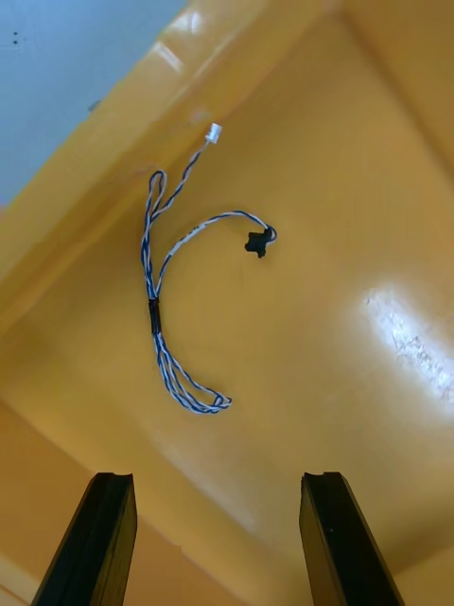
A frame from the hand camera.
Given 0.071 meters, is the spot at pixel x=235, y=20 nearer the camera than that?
No.
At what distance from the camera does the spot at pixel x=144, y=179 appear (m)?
0.176 meters.
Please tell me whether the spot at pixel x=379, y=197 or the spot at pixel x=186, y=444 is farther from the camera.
The spot at pixel x=186, y=444.
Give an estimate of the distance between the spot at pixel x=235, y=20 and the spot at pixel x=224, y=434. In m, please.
0.199 meters.
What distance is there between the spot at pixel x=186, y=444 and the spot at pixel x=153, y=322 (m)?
0.082 meters.
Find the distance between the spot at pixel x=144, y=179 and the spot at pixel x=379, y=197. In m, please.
0.114 meters.
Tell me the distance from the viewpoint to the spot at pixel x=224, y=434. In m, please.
0.224 meters.
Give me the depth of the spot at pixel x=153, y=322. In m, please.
0.198 meters.
